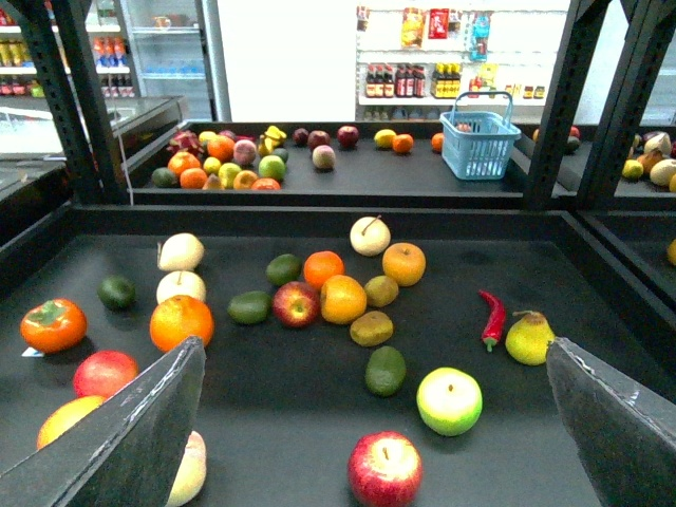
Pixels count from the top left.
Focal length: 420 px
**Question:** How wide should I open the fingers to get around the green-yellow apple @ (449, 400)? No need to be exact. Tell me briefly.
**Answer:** Around 81 millimetres, I'd say.

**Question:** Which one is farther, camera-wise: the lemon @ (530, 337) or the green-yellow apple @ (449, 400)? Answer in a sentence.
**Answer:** The farther one is the lemon.

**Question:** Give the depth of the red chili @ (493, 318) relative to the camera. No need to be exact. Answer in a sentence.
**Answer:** The red chili @ (493, 318) sits about 717 millimetres away.

